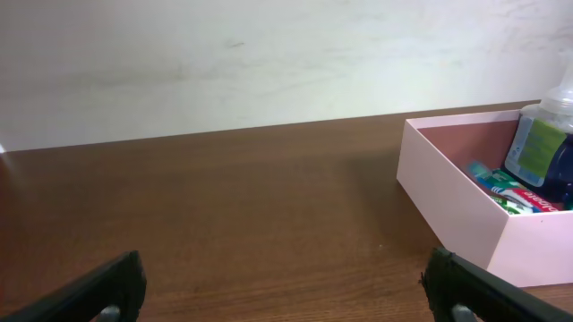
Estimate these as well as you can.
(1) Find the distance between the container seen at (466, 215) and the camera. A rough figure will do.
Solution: approximately 27 cm
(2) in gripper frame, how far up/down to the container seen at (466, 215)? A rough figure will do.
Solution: down: 9 cm
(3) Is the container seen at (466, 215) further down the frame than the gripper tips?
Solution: no
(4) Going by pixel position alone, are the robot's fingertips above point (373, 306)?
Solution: yes
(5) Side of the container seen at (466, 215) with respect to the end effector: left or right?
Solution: right
